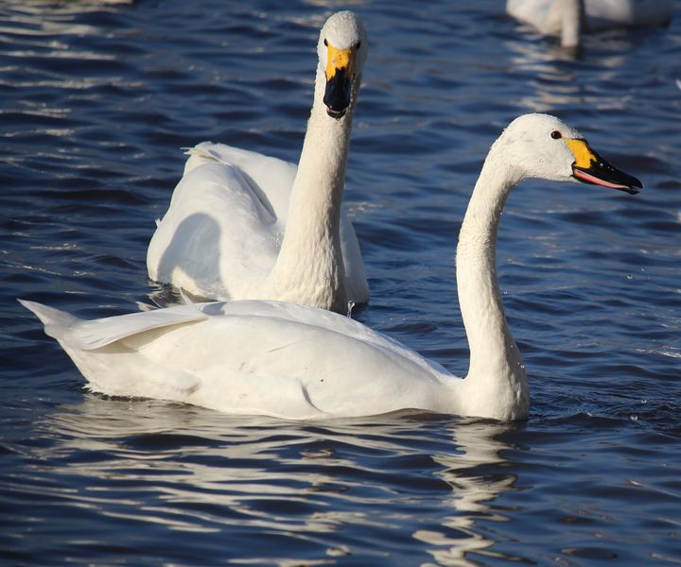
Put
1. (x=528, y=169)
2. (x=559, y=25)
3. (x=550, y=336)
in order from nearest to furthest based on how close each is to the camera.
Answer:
(x=528, y=169) < (x=550, y=336) < (x=559, y=25)

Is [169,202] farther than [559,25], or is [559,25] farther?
[559,25]

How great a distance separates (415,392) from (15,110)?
12199 mm

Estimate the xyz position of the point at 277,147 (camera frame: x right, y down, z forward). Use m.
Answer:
(-0.56, -1.20, 25.31)

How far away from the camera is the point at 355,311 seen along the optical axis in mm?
18141

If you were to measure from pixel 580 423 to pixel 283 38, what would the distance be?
18163 millimetres

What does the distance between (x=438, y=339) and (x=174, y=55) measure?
12.7 meters

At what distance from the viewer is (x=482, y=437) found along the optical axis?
1334 centimetres

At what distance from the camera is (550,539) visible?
1116 cm

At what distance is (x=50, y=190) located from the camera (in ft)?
70.1

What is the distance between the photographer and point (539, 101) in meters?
28.6

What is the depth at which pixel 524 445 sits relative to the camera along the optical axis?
13.3m

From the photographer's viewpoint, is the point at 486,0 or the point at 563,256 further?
the point at 486,0

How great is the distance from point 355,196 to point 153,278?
4509 mm

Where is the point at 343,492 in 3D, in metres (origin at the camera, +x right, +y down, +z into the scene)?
(0.01, 0.86, 11.70)

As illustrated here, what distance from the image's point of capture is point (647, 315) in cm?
1845

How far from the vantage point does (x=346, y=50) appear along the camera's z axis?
1614 centimetres

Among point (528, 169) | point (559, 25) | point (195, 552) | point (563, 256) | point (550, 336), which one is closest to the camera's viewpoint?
point (195, 552)

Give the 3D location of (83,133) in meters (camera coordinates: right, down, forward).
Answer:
(-2.19, -1.28, 24.33)

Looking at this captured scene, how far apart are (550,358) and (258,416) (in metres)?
3.52

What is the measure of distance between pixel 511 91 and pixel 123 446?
1722cm

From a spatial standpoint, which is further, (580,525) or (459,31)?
(459,31)

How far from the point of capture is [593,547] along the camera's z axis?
436 inches
